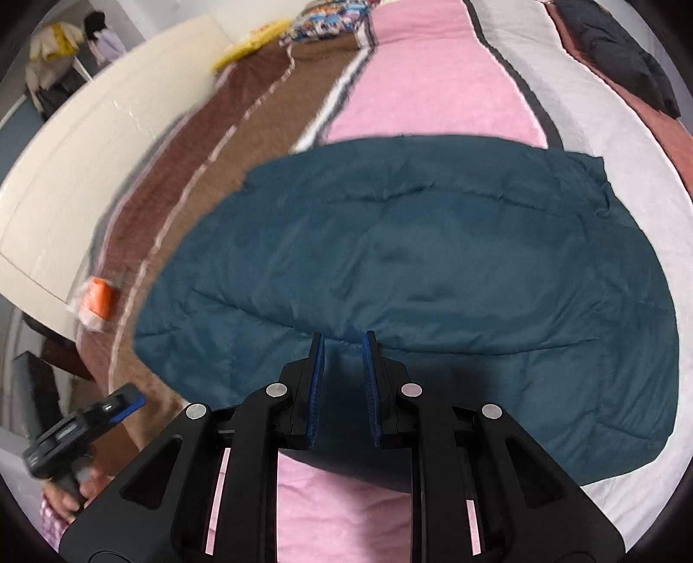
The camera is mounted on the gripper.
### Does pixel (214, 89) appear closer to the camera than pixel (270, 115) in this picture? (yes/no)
no

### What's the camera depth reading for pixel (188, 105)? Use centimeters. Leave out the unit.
86.0

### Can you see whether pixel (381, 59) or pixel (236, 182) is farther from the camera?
pixel (381, 59)

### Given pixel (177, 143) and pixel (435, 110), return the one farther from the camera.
pixel (177, 143)

